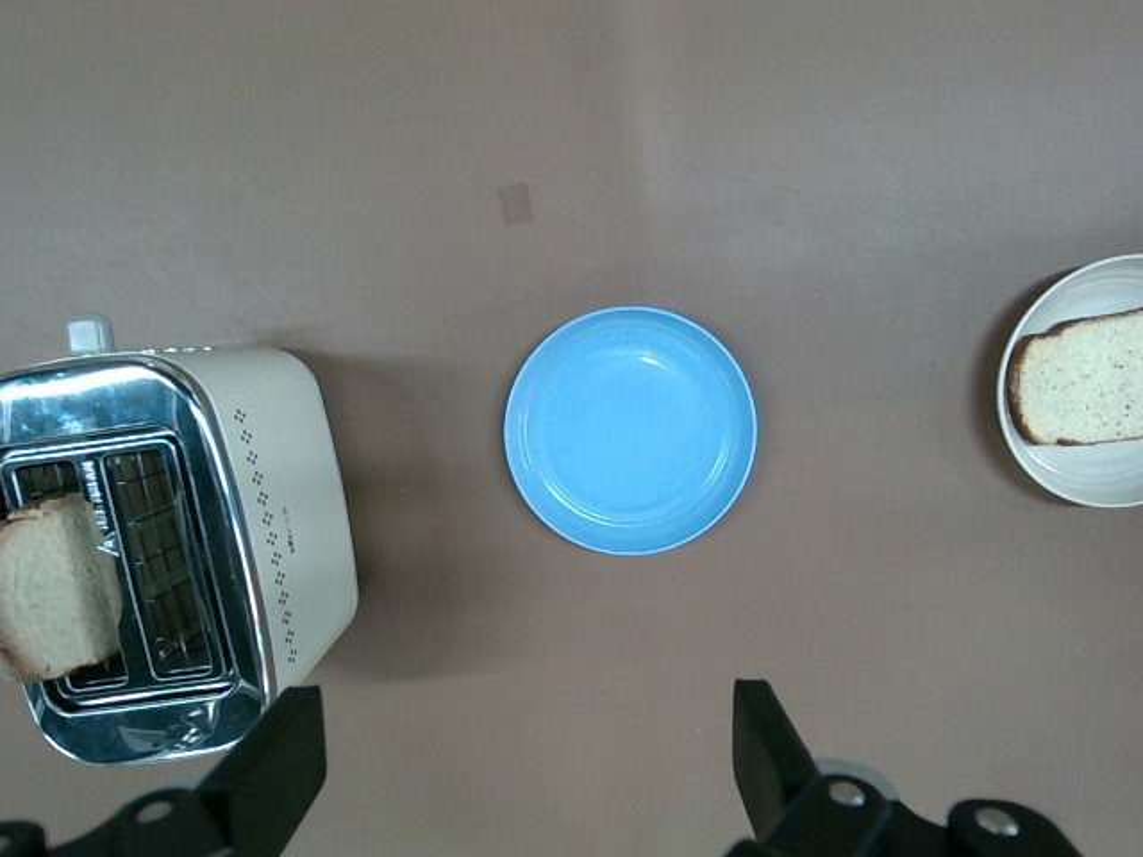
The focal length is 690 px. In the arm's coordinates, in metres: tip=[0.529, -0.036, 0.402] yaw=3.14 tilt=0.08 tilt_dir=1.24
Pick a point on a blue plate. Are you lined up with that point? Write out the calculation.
Blue plate: at (629, 424)
Where the gripper would land: (577, 432)
Offset right in the picture ≈ 0.042 m
Offset up in the picture ≈ 0.006 m
Picture right, in the arm's axes = (cos(yaw), sin(yaw)) = (cos(3.14), sin(3.14)) = (-1.000, 0.002)
Picture up, in the arm's axes = (-sin(yaw), cos(yaw)) = (-0.002, -1.000)
Move = offset right × picture right + offset up × picture up = 0.042 × (-1.000, 0.002) + 0.006 × (-0.002, -1.000) = (-0.042, -0.006) m
Goal = tip + move = (0.529, -0.036) + (-0.042, -0.006) = (0.487, -0.042) m
Distance to move = √((-0.042)² + (-0.006)²) = 0.042 m
Lined up (within 0.02 m)? 0.042 ≥ 0.02, so no
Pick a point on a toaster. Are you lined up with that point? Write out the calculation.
Toaster: at (200, 456)
Where the gripper would land: (577, 432)
Offset right in the picture ≈ -0.209 m
Offset up in the picture ≈ 0.018 m, after correcting for the viewing angle (in raw pixels, the point is below the landing spot)
Picture right, in the arm's axes = (cos(yaw), sin(yaw)) = (cos(3.14), sin(3.14)) = (-1.000, 0.002)
Picture up, in the arm's axes = (-sin(yaw), cos(yaw)) = (-0.002, -1.000)
Move = offset right × picture right + offset up × picture up = -0.209 × (-1.000, 0.002) + 0.018 × (-0.002, -1.000) = (0.209, -0.018) m
Goal = tip + move = (0.529, -0.036) + (0.209, -0.018) = (0.738, -0.054) m
Distance to move = √(0.209² + (-0.018)²) = 0.210 m
Lined up (within 0.02 m)? 0.210 ≥ 0.02, so no
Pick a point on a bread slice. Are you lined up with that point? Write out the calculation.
Bread slice: at (61, 597)
Where the gripper would land: (577, 432)
Offset right in the picture ≈ -0.292 m
Offset up in the picture ≈ -0.060 m
Picture right, in the arm's axes = (cos(yaw), sin(yaw)) = (cos(3.14), sin(3.14)) = (-1.000, 0.002)
Picture up, in the arm's axes = (-sin(yaw), cos(yaw)) = (-0.002, -1.000)
Move = offset right × picture right + offset up × picture up = -0.292 × (-1.000, 0.002) + (-0.060) × (-0.002, -1.000) = (0.292, 0.059) m
Goal = tip + move = (0.529, -0.036) + (0.292, 0.059) = (0.821, 0.023) m
Distance to move = √(0.292² + 0.059²) = 0.298 m
Lined up (within 0.02 m)? 0.298 ≥ 0.02, so no
